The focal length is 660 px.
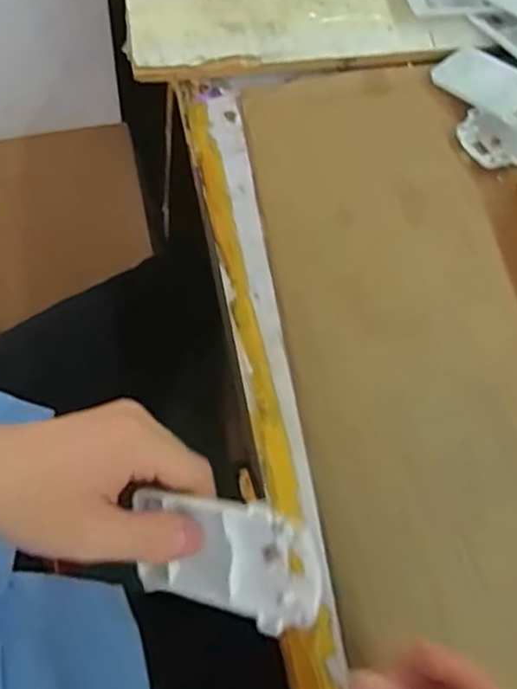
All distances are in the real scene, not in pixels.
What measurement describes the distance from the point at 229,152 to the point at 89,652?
41.5 centimetres

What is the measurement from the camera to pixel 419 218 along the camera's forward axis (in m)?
0.50

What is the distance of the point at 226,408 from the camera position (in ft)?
2.10

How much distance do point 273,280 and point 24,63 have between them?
0.45 metres

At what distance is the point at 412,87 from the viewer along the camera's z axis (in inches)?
20.34

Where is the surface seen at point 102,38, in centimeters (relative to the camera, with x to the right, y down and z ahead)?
(-17.8, -35.4, 69.8)

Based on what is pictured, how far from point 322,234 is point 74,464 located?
0.844ft

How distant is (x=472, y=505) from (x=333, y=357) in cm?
11.5

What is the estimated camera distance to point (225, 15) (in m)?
0.50

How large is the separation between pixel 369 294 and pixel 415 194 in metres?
0.08

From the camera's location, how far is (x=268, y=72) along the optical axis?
50.9cm

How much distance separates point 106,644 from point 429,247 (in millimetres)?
406

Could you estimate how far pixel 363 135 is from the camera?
0.51 m

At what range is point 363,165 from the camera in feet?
1.67

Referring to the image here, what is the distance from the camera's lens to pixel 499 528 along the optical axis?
1.531 ft

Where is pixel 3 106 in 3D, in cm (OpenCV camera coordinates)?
(-33.4, -31.0, 79.2)

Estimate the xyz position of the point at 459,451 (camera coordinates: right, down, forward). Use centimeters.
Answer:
(12.3, 5.8, 48.2)

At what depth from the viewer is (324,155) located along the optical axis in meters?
0.51
